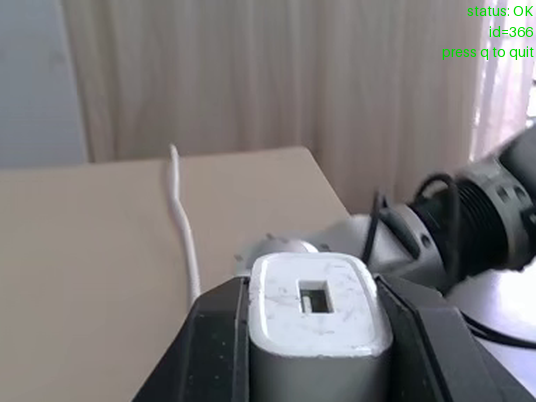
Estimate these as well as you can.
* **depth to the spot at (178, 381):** 0.2 ft
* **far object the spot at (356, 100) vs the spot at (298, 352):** the spot at (356, 100)
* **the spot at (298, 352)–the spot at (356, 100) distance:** 4.5 ft
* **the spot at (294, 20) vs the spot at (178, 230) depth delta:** 2.6 ft
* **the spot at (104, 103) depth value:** 4.4 ft
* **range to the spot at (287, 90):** 4.4 ft
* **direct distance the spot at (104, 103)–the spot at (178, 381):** 4.5 ft
